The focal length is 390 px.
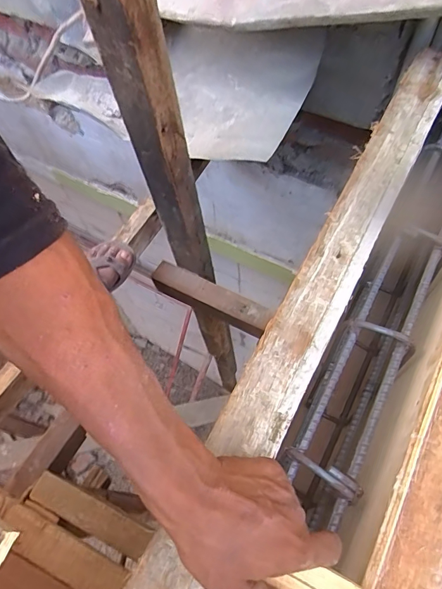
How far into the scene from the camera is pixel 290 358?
14.09 inches

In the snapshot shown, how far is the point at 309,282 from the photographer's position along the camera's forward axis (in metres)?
0.40

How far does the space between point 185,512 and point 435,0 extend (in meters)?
0.58

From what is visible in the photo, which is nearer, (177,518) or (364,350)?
(177,518)

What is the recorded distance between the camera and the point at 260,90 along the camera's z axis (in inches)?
27.62

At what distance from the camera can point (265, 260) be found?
4.332ft

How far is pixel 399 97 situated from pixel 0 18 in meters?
1.07

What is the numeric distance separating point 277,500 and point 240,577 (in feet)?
0.18

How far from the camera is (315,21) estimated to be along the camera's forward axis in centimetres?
54.9

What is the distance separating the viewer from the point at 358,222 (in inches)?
16.72

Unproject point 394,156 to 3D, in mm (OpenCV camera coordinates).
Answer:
(206, -161, 469)

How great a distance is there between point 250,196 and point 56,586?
36.82 inches

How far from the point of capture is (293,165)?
3.155 feet

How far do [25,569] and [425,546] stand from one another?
604 millimetres

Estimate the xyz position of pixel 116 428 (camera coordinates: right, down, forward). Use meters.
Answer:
(-0.063, 0.083, 0.241)

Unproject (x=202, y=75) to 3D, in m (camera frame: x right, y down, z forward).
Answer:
(-0.029, -0.385, 0.746)

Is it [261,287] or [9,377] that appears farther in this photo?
[261,287]

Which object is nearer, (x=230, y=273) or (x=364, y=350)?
(x=364, y=350)

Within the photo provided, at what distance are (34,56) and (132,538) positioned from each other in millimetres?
1197

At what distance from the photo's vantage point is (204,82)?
0.75 metres

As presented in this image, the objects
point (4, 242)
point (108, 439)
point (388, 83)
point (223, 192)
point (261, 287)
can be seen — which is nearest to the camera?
point (4, 242)

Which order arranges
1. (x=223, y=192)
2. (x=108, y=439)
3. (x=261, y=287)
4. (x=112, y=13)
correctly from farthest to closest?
(x=261, y=287)
(x=223, y=192)
(x=112, y=13)
(x=108, y=439)

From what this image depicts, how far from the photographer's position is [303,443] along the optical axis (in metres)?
0.38
